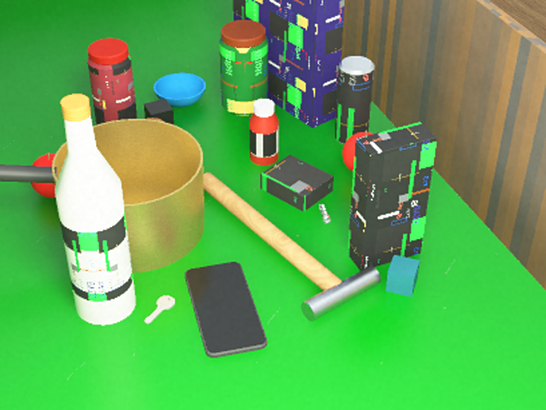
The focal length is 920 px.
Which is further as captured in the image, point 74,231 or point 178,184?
point 178,184

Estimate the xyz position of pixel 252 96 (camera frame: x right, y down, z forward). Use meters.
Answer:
(-0.032, -0.175, 1.484)

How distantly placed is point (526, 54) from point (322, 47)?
350 mm

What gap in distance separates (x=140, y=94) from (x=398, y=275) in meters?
0.622

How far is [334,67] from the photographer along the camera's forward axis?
4.728 feet

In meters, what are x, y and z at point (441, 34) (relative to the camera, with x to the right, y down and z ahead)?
(0.315, -0.320, 1.739)

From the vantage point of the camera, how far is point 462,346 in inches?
43.65

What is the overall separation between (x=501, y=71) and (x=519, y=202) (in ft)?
0.753

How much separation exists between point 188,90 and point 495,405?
30.70 inches

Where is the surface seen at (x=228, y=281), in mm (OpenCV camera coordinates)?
(-57, 99, 1185)

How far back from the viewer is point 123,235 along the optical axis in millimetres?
1078

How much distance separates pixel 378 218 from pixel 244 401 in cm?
29.4

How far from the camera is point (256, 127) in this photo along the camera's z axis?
136.2cm

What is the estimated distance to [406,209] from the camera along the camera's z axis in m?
1.178

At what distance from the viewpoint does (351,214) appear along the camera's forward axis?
1.193 m

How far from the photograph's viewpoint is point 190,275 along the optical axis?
1193 millimetres

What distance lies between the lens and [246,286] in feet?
3.863

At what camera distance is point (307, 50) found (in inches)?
55.46

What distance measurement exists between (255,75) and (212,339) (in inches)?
20.35
